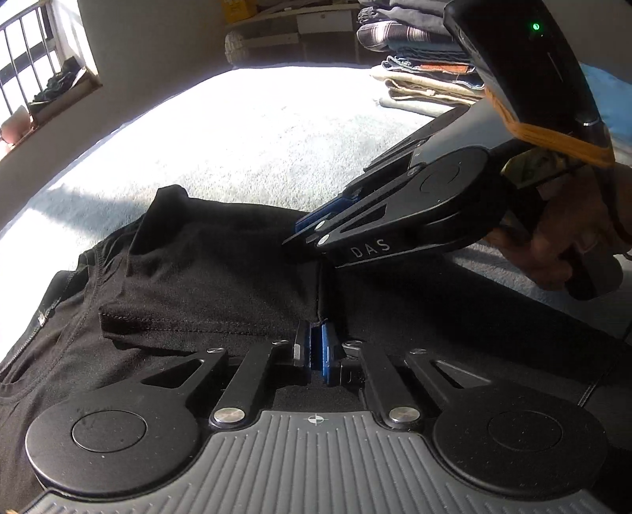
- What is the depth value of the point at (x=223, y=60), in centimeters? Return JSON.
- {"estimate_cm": 126.1}
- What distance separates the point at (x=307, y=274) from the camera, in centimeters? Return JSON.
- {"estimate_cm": 20.7}
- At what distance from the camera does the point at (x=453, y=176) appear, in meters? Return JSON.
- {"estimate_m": 0.107}
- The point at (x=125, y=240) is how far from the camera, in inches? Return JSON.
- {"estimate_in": 10.0}
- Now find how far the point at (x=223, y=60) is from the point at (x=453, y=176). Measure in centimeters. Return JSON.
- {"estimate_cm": 164.5}
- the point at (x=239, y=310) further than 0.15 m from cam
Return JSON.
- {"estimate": true}
